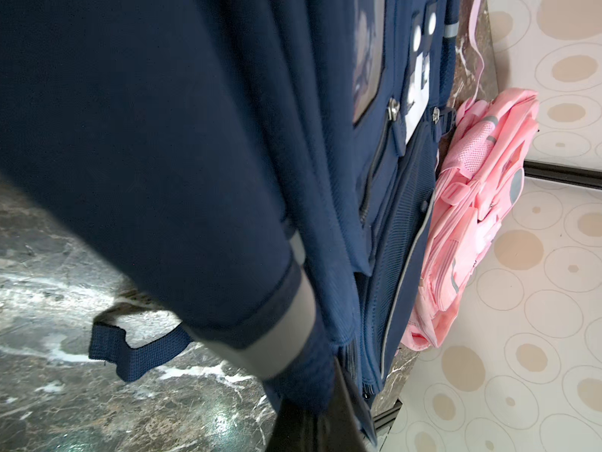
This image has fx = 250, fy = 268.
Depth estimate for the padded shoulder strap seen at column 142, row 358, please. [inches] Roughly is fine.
8 in
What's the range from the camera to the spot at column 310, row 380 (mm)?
61 mm
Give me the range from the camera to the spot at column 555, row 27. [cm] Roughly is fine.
37 cm
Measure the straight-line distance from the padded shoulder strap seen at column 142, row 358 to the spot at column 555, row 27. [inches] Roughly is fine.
26 in
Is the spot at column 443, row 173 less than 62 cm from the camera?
yes
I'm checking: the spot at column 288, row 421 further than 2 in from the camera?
yes
